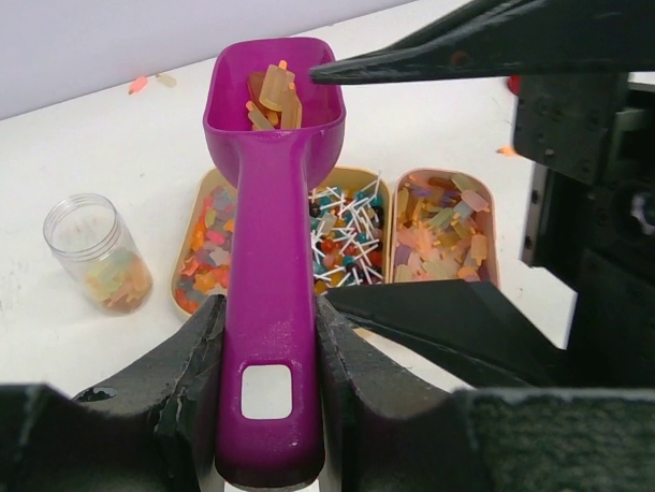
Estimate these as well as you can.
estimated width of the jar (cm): 5.9
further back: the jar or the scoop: jar
